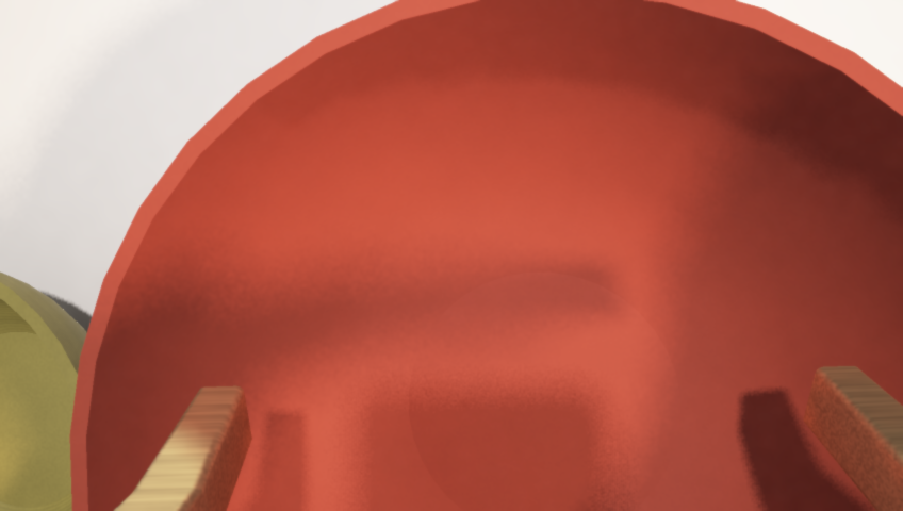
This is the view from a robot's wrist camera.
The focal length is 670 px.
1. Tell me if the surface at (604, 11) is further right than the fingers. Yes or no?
yes
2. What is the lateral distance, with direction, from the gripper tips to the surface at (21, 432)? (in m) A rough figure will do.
From here, 0.12 m to the left.
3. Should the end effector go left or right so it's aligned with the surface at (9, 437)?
It's left for the surface at (9, 437).
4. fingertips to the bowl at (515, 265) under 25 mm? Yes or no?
no
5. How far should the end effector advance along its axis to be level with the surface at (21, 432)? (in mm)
Something like 54 mm.
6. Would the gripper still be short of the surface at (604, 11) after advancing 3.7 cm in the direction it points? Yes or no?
no
